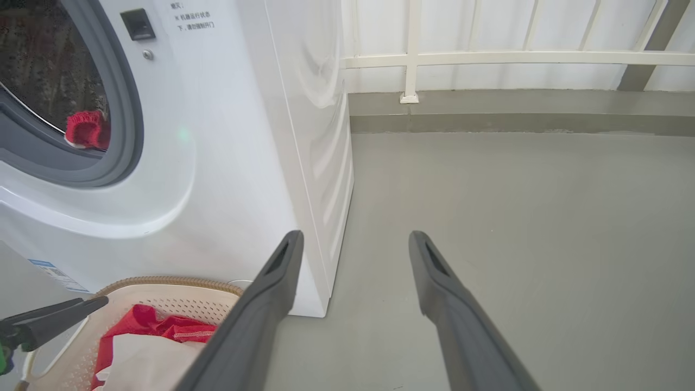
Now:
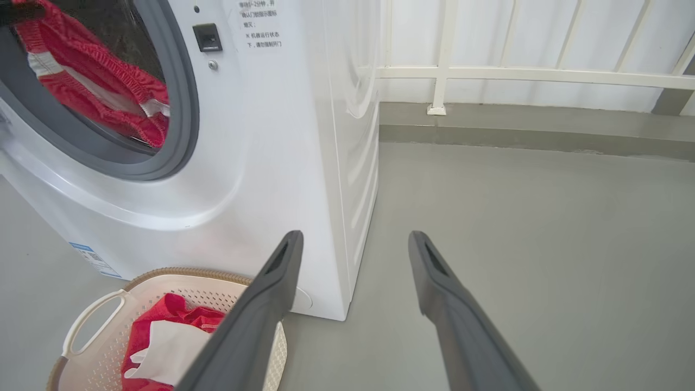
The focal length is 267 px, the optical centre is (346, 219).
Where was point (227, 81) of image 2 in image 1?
[164, 71]
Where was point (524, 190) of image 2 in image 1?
[498, 173]
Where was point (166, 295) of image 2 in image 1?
[134, 307]
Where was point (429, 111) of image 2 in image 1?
[401, 99]
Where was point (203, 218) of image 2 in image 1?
[162, 222]
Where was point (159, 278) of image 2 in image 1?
[125, 289]
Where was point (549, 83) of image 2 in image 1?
[518, 66]
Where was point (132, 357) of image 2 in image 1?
[98, 375]
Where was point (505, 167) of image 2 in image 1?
[479, 151]
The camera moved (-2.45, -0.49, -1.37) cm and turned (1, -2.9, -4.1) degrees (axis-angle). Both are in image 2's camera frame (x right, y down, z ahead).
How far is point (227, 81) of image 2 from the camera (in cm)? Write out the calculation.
Match in image 1: (164, 71)
Lens distortion: small
Without the rotation = (164, 71) rotated by (-1, 2.9, 4.1) degrees = (195, 70)
Disparity in x = 195 - 227 = -32 px
Pixels from centre = 195 - 346 = -151 px
Depth = (focal length * move right - pixels from centre * move ahead) / disparity = (267 * (-2.45) - (-151) * (-1.37)) / (-32) = (-654.15 - 206.87) / (-32) = -861.02 / (-32) = 26.9 cm
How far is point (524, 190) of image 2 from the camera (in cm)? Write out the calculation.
Match in image 1: (498, 173)
Lens distortion: small
Without the rotation = (498, 173) rotated by (-1, 2.9, 4.1) degrees = (519, 188)
Disparity in x = 519 - 524 = -5 px, too small to triangulate
Depth by eye ≈ 80.8 cm
